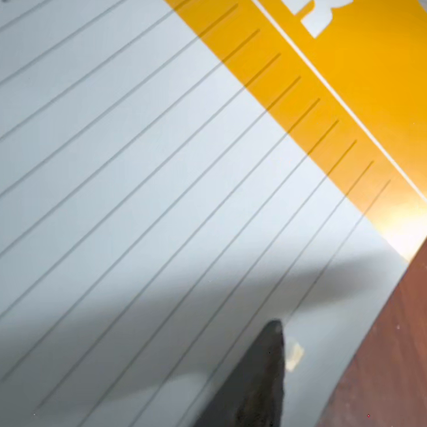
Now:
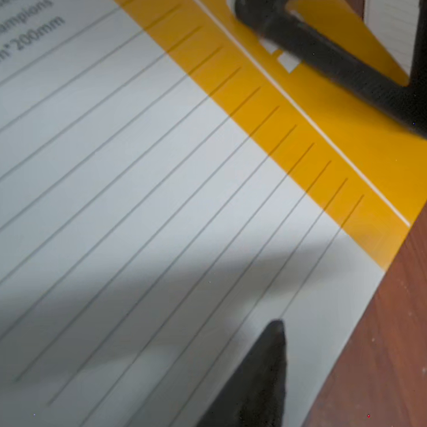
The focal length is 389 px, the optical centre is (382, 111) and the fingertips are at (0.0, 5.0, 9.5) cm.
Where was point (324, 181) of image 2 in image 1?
[348, 163]
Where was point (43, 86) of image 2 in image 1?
[33, 45]
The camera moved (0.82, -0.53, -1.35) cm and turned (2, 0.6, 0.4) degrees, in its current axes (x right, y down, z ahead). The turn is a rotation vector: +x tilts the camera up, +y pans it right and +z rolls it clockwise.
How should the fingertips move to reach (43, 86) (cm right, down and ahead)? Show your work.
Same point in image 1: (33, 45)
Lens distortion: small, but non-square pixels can throw off triangulation
Depth by eye ≈ 10.8 cm
Right of the camera = (x − centre x) × depth / focal length = (43 − 382) × 10.8 / 389 = -9.4 cm
Down from the camera = (y − centre y) × depth / focal length = (86 − 111) × 10.8 / 389 = -0.7 cm
From the fingertips = (right, down, depth) − fingertips = (-9.4, -0.7, 10.8) − (0.0, 5.0, 9.5) = (-9.4, -5.7, 1.3) cm
Would closing now pinch that exact spot? no
